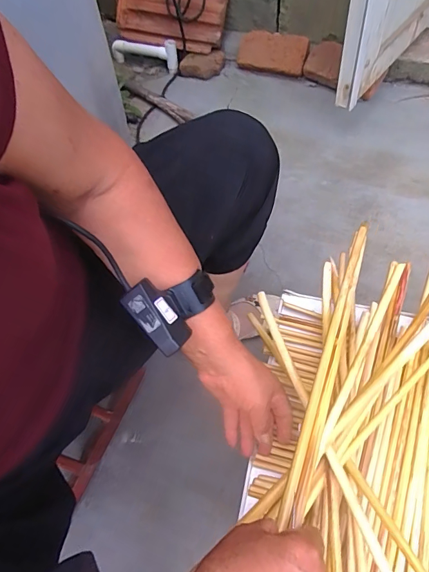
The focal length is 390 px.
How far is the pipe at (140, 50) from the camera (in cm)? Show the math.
Edges: (113, 56), (177, 57)
True size: about 22.4 cm
Size in the image = sqrt((177 - 113)^2 + (57 - 56)^2) = 64 px
Depth = focal length * true size / size in the image = 390 * 22.4 / 64 = 136.5 cm
